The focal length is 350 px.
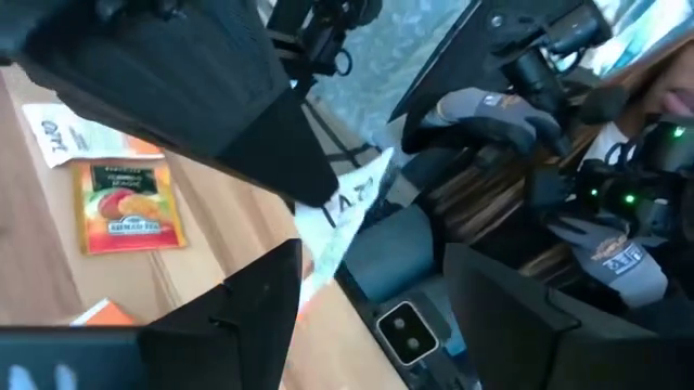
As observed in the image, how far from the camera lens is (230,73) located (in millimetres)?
84

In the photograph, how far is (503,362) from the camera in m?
0.076

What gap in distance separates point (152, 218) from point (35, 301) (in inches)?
3.34

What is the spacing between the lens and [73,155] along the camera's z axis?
25.5cm

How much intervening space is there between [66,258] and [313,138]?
7.90 inches

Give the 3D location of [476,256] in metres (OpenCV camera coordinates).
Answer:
(0.034, 0.016, 0.095)

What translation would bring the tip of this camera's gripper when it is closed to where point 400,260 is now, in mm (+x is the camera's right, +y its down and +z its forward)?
(98, 113, 634)

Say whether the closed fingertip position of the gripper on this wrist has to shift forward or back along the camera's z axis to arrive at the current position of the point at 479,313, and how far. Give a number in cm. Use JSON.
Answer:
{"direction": "back", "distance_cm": 2.4}

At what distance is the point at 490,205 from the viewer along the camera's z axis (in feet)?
2.431

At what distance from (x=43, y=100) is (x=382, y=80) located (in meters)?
2.151

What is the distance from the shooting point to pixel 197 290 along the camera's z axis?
0.242 meters

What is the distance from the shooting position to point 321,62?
622 mm

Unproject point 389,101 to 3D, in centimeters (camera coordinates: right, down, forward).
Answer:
(26.4, -63.6, 230.1)

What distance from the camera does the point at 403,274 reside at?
2.429 ft

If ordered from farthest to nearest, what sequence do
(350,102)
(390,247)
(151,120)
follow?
(350,102), (390,247), (151,120)

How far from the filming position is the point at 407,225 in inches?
32.34

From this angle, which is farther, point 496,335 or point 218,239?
point 218,239

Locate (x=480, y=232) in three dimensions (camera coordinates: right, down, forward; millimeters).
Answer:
(277, 72, 740)

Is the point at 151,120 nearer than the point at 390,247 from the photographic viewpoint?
Yes

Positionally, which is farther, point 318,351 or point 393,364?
point 393,364

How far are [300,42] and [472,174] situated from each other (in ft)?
1.542

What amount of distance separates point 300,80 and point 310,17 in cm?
10.3

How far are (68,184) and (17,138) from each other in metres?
0.050

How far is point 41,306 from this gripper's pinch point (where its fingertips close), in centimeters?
19.6

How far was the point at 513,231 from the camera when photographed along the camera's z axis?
0.692 metres

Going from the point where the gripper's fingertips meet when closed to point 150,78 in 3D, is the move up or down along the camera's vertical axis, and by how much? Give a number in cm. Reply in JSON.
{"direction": "up", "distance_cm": 4.5}

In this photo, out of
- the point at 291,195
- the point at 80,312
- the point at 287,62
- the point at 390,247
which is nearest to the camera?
the point at 291,195
